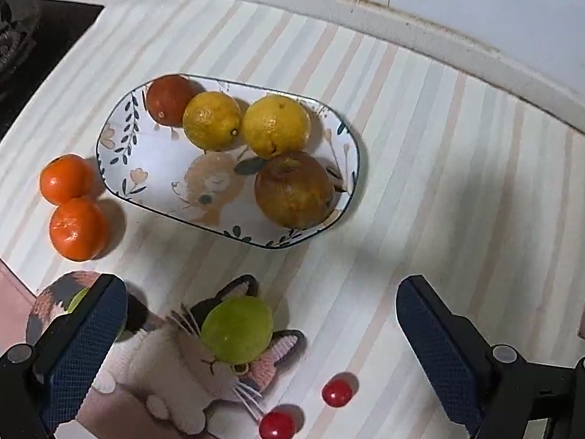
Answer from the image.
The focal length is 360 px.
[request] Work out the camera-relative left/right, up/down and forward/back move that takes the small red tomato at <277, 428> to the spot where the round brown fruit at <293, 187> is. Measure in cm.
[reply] 1.2 to the right, 19.6 up, 4.1 forward
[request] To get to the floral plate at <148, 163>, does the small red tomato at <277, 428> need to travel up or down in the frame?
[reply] up
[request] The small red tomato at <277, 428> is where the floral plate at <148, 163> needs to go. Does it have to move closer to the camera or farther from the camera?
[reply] closer
